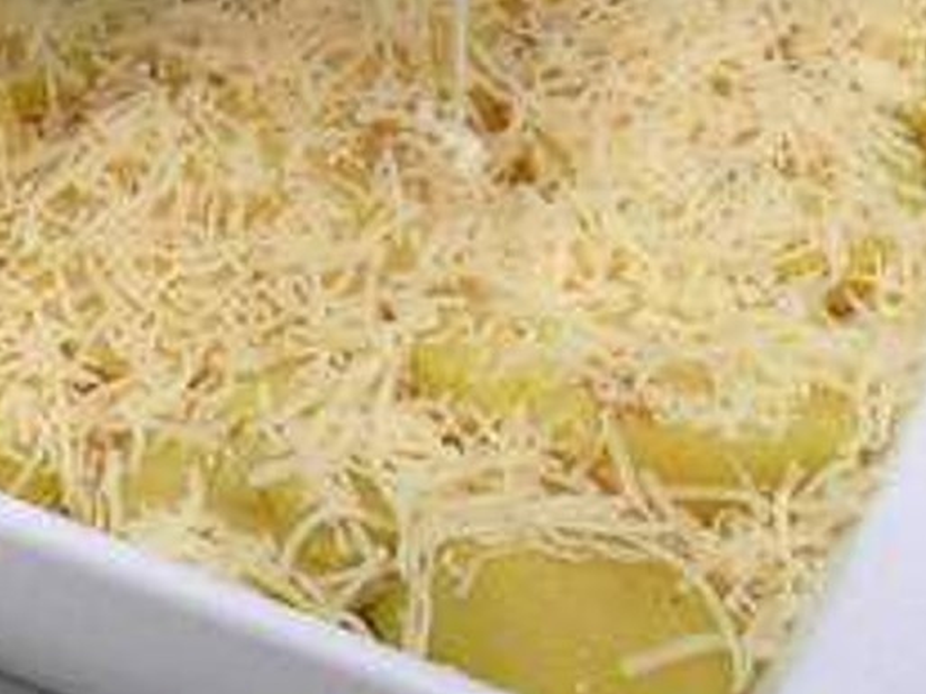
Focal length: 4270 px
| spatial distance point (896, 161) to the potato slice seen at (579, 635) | 0.112 m. |
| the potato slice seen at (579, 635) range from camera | 0.594 m. |
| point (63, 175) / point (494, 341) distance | 0.075 m. |
